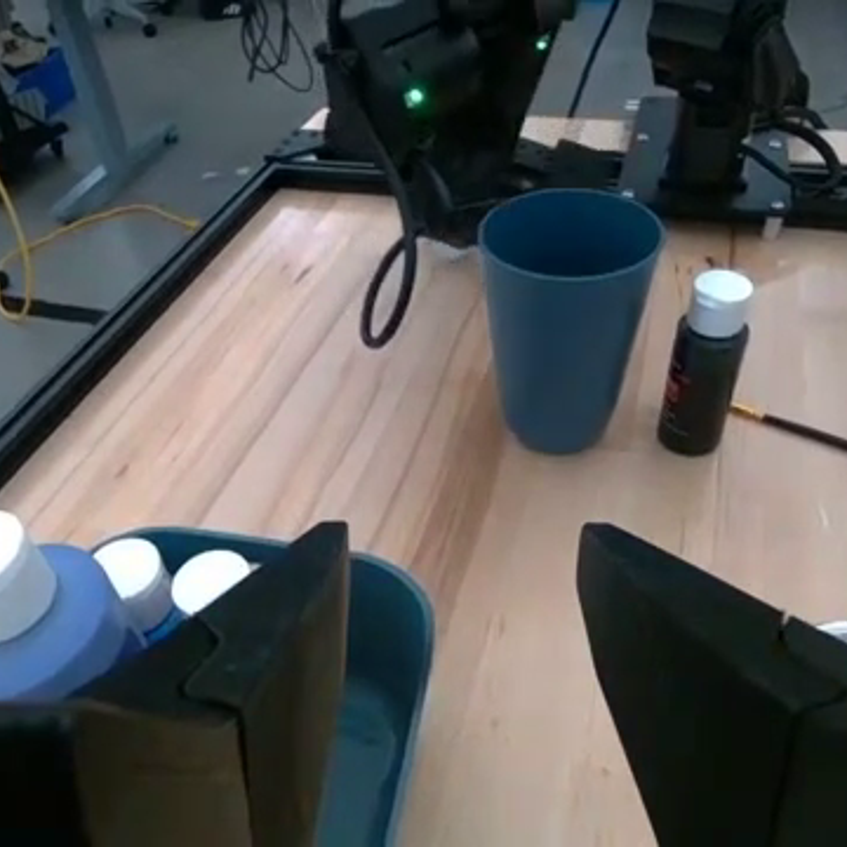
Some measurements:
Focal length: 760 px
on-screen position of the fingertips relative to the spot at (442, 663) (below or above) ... Above.
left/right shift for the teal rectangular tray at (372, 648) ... Left by 2.1 centimeters.
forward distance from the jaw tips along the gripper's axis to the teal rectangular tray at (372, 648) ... 16.0 centimeters.
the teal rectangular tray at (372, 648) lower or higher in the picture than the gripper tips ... Lower.
